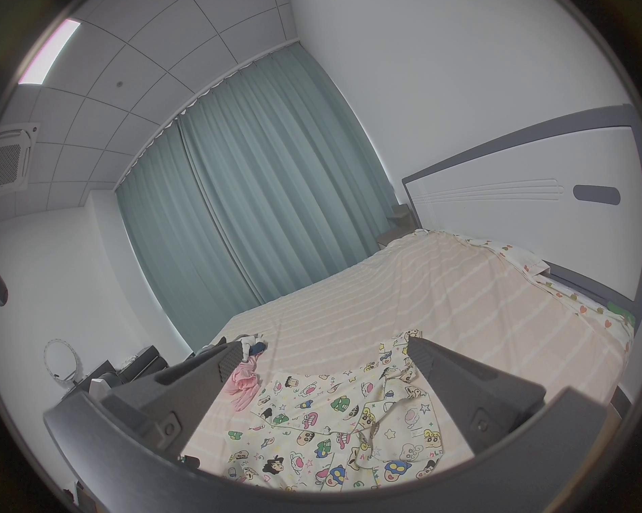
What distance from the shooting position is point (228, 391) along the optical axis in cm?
55.4

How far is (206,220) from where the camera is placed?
1645 millimetres

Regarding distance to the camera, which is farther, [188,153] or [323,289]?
[188,153]

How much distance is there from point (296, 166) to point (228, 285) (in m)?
1.448

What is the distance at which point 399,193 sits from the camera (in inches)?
56.39

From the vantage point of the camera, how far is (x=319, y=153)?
1.491 m

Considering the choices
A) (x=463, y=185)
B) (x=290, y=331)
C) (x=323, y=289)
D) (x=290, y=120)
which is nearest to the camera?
(x=463, y=185)

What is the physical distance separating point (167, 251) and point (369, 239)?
241.0cm

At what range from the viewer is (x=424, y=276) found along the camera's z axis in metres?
0.625

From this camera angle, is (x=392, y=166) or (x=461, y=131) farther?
(x=392, y=166)

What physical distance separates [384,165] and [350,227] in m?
0.658

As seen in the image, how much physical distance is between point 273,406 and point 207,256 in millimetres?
1777

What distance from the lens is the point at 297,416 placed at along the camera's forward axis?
1.246 ft

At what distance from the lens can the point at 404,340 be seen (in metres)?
0.452

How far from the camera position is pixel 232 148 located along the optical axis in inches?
58.23

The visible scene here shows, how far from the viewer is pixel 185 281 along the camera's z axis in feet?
6.015

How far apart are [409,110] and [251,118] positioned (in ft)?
4.914

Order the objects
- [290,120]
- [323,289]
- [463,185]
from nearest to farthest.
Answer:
[463,185]
[323,289]
[290,120]

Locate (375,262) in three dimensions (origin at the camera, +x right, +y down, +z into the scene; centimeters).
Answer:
(38.0, 4.0, 119.9)

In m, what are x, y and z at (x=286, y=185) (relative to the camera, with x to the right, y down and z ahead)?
(-0.326, -0.667, 1.554)

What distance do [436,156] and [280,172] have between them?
1292mm

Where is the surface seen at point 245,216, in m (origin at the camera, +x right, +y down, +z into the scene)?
(-0.750, -0.398, 1.630)

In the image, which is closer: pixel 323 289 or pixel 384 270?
pixel 384 270
